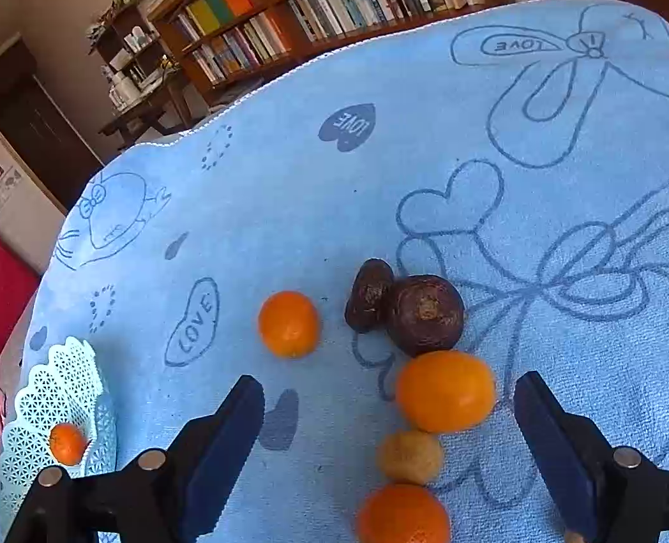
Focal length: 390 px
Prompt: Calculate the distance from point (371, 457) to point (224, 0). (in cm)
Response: 190.5 cm

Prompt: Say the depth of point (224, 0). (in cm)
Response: 143.7 cm

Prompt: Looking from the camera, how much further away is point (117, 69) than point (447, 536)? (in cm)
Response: 216.9 cm

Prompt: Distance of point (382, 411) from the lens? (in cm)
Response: 18.9 cm

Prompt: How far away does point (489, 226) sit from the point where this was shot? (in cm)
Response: 22.0 cm

